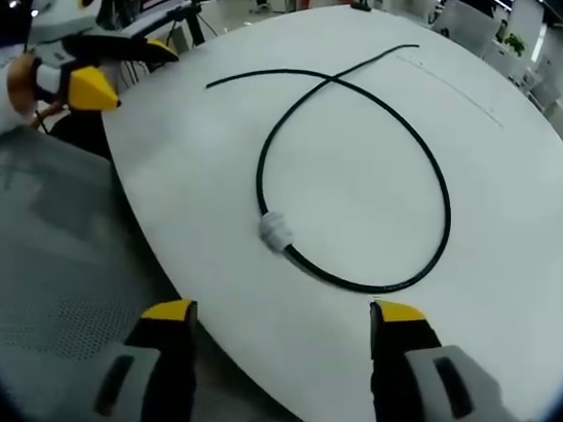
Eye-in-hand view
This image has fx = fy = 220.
Q: Looking at this photo, what's the depth of the surface at (210, 206), in cm? A rough figure will do. Tell me briefly.
A: Roughly 21 centimetres from the viewpoint.
Q: Of the surface at (112, 208) and the surface at (291, 58), which sits deeper in the scene? Tell me briefly.
A: Probably the surface at (291, 58).
Q: Order the surface at (285, 356) and the surface at (434, 175) by distance to the camera: which is closest? Answer in a sentence.
A: It's the surface at (285, 356).
Q: the depth at the surface at (339, 337), in cm? A rough figure will do. Tell me briefly.
A: 15 centimetres, roughly.
